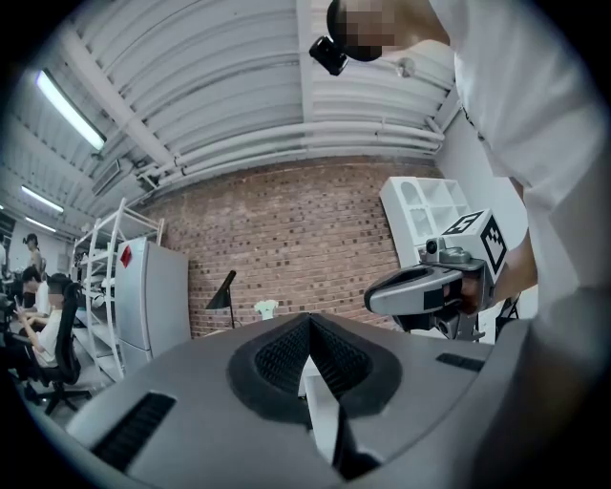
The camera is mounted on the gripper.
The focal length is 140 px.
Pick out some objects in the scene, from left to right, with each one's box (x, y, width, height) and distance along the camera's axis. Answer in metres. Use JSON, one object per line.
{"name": "black desk lamp", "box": [205, 270, 32, 59], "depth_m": 0.726}
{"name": "white cube shelf", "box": [380, 177, 91, 90], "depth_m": 1.074}

